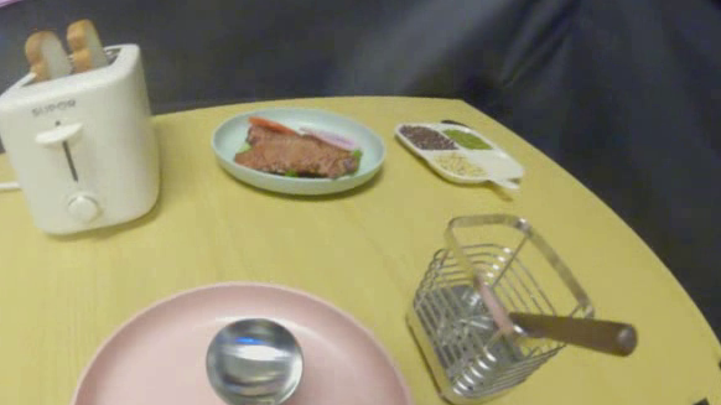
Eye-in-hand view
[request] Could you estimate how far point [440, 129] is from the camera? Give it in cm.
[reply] 63.8 cm
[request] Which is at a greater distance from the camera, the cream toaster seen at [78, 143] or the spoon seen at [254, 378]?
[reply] the cream toaster
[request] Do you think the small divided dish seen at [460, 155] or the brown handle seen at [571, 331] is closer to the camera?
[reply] the brown handle
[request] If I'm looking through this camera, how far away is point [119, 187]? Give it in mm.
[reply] 296 mm
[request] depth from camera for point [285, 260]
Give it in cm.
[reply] 33.0 cm
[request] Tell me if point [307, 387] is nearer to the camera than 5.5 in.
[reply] no
